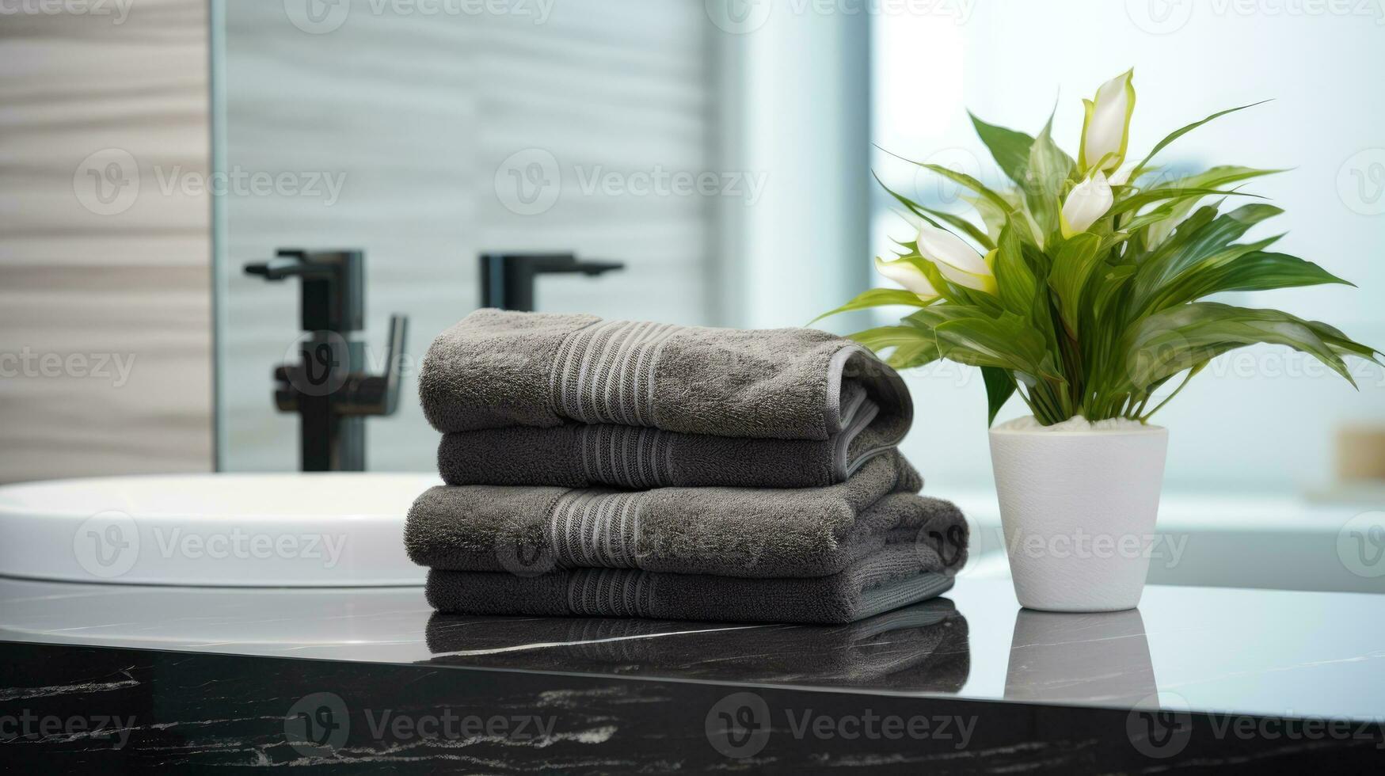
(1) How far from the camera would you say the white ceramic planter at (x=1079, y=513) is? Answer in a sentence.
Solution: From the viewpoint of this photo, the white ceramic planter at (x=1079, y=513) is 113.4 centimetres away.
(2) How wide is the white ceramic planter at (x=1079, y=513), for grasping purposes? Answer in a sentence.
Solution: The breadth of the white ceramic planter at (x=1079, y=513) is about 11.2 centimetres.
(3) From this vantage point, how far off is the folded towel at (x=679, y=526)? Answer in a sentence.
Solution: The distance from the camera to the folded towel at (x=679, y=526) is 107.3 centimetres.
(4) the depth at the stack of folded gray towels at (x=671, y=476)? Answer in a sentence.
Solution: The depth of the stack of folded gray towels at (x=671, y=476) is 110.6 centimetres.
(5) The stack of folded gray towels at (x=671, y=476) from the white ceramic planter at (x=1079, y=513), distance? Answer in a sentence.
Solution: A straight line from the stack of folded gray towels at (x=671, y=476) to the white ceramic planter at (x=1079, y=513) would be 25.4 centimetres long.
